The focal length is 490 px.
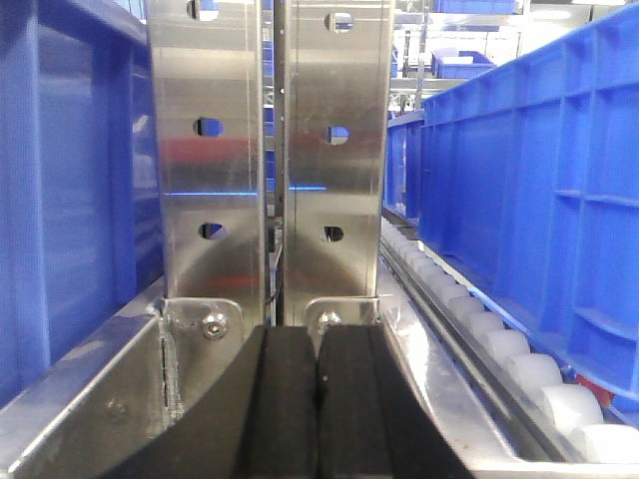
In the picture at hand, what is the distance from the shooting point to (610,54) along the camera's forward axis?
214 millimetres

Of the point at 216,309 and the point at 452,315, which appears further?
the point at 452,315

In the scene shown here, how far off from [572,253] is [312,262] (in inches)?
5.12

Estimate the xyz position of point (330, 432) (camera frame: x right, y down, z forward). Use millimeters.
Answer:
(4, 32, 72)

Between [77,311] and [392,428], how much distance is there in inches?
8.49

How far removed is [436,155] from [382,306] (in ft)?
0.845

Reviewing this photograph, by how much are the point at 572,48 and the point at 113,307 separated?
281 mm

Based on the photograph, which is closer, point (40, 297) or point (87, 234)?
point (40, 297)

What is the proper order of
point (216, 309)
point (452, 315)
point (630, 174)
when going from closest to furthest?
1. point (630, 174)
2. point (216, 309)
3. point (452, 315)

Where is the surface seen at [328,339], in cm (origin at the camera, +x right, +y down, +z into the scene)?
(0.4, 2.4, 9.7)

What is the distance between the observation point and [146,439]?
0.806 ft

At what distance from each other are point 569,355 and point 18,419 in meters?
0.234

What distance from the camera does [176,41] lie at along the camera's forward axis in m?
0.214

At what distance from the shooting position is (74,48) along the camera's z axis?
8.81 inches

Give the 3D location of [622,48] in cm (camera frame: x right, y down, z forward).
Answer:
(13.2, -7.1, 20.7)

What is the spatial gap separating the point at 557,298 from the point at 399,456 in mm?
222

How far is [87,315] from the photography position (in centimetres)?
25.9

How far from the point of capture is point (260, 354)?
96 millimetres

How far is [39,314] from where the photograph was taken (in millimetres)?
210

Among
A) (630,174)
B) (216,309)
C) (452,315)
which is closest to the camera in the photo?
(630,174)

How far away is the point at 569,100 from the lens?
24.1cm

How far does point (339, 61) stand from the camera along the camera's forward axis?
0.218 m
